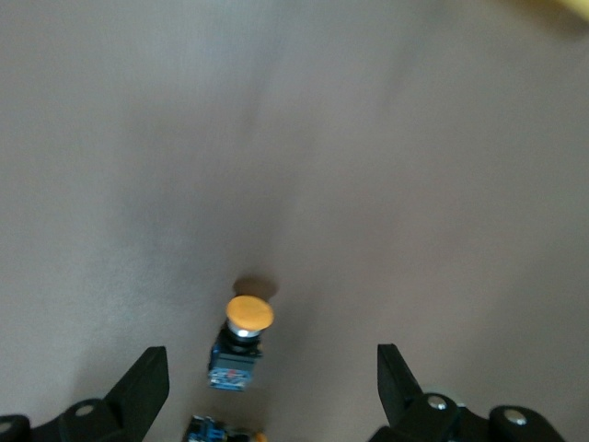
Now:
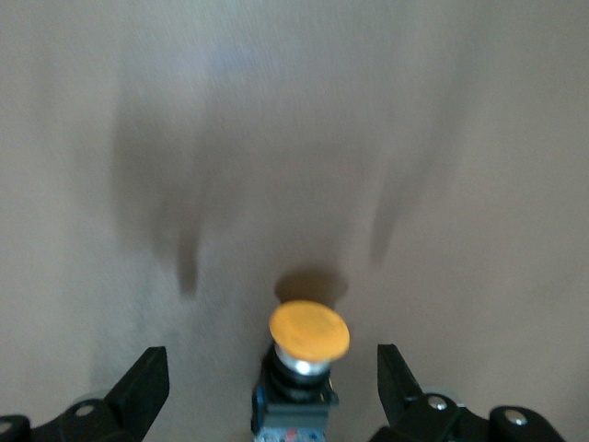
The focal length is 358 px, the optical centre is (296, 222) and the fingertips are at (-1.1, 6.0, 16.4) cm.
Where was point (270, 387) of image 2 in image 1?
[222, 344]
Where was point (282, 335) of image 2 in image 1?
[233, 315]
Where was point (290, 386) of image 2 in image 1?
[234, 344]
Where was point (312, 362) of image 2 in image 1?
[249, 331]
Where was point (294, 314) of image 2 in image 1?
[242, 303]
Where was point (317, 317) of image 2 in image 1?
[255, 305]
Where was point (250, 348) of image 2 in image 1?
[213, 320]
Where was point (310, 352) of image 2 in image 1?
[249, 325]
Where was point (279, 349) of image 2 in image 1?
[230, 322]
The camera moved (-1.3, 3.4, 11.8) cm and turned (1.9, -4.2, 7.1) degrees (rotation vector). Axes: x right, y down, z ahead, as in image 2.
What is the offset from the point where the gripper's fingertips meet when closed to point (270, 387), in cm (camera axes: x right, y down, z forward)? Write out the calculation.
In image 1: (222, 344)
Lens distortion: small
With the camera's turn undone = (222, 344) rotated by (-1.9, 4.2, -7.1) degrees = (265, 363)
Parallax in y = 363 − 387 = -24 px
Pixels from centre = 363 − 222 = 141 px
Depth = (focal length × move down − pixels from centre × move ahead) ÷ parallax = (358 × 3.4 − 141 × 11.8) ÷ (-24) = (1217.2 − 1663.8) ÷ (-24) = -446.6 ÷ (-24) = 18.6 cm
Right of the camera = (x − centre x) × depth ÷ focal length = (270 − 296) × 18.6 ÷ 358 = -1.4 cm
Down from the camera = (y − centre y) × depth ÷ focal length = (387 − 222) × 18.6 ÷ 358 = 8.6 cm
Offset = (right, down, depth) − fingertips = (-1.4, 8.6, 18.6) − (-1.1, 6.0, 16.4) = (-0.3, 2.6, 2.2) cm
Would closing now pinch that exact spot? no
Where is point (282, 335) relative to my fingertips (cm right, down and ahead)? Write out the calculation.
In image 1: (233, 315)
Lens distortion: small, but there's too little parallax to triangulate reliably
Depth by eye ≈ 16.5 cm
Right of the camera = (x − centre x) × depth ÷ focal length = (282 − 296) × 16.5 ÷ 358 = -0.6 cm
Down from the camera = (y − centre y) × depth ÷ focal length = (335 − 222) × 16.5 ÷ 358 = 5.2 cm
Offset = (right, down, depth) − fingertips = (-0.6, 5.2, 16.5) − (-1.1, 6.0, 16.4) = (0.5, -0.8, 0.1) cm
Would closing now pinch that exact spot? yes
